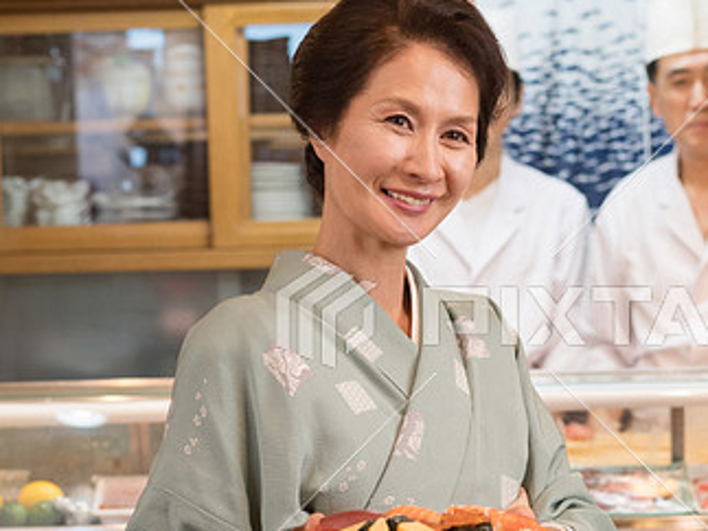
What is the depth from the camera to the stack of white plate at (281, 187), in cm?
431.2
